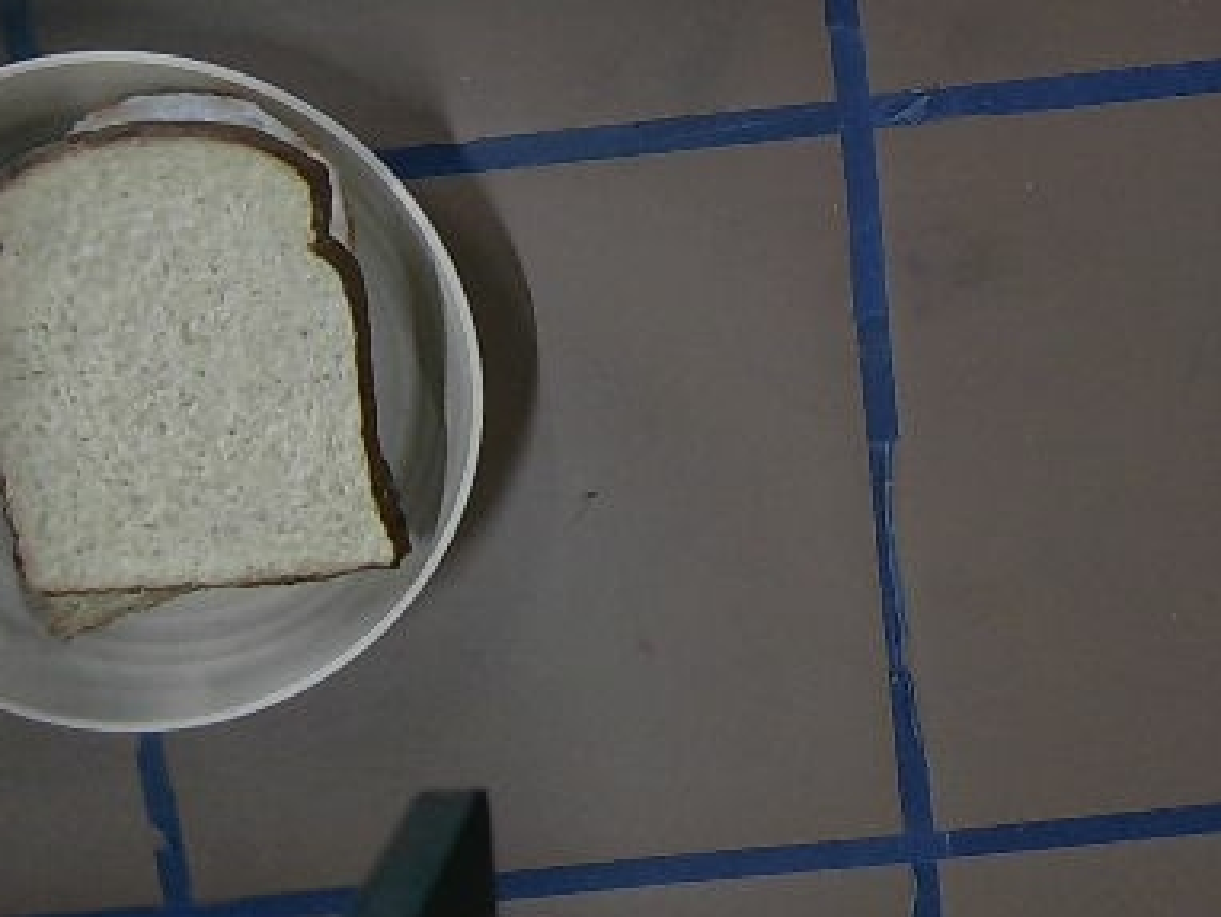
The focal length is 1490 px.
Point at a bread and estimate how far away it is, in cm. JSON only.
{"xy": [155, 359], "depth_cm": 42.7}
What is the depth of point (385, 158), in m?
0.447
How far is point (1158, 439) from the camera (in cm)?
45.9
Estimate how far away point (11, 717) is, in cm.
47.3
